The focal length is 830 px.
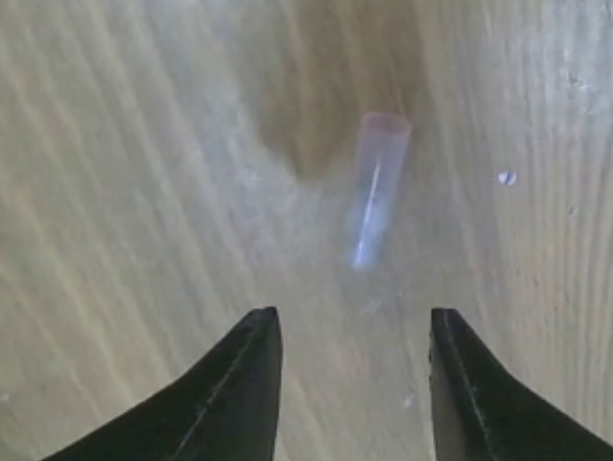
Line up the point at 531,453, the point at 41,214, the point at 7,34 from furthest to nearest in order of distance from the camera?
the point at 41,214, the point at 7,34, the point at 531,453

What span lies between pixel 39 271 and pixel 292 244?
59mm

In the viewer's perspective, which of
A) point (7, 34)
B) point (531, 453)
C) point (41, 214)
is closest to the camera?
point (531, 453)

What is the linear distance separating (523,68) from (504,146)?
1.7cm

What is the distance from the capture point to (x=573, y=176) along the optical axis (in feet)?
0.560

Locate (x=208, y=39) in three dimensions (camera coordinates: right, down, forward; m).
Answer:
(-0.019, -0.037, 0.163)

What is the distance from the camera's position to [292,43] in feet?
0.530

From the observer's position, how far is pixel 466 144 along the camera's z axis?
169 mm

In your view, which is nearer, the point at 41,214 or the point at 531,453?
the point at 531,453

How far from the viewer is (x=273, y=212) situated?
0.595 ft

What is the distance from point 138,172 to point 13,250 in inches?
1.45

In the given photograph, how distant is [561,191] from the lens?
173mm

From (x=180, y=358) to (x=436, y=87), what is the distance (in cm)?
9.1

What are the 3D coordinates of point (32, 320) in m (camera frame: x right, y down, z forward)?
(-0.064, 0.021, 0.202)

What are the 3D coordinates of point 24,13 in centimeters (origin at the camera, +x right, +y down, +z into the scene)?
(-5.4, -4.2, 16.3)

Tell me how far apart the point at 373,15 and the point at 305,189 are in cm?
4.0

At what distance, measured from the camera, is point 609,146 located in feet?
0.546

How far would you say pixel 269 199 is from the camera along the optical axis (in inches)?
7.08

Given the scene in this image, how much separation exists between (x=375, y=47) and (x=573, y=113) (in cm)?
4.2

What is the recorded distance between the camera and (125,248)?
0.189 metres

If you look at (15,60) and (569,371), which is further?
(569,371)

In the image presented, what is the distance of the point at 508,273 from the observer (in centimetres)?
18.4
